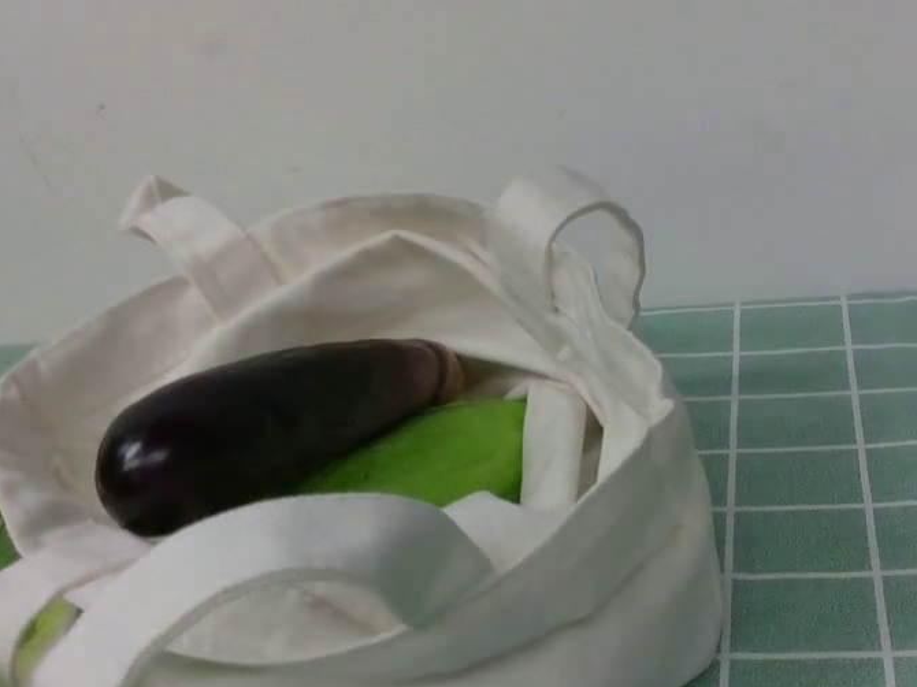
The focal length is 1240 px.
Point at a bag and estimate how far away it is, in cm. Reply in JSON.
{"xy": [427, 641], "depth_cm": 28.9}
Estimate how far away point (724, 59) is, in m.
0.550
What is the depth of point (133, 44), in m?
0.561
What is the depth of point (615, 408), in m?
0.392
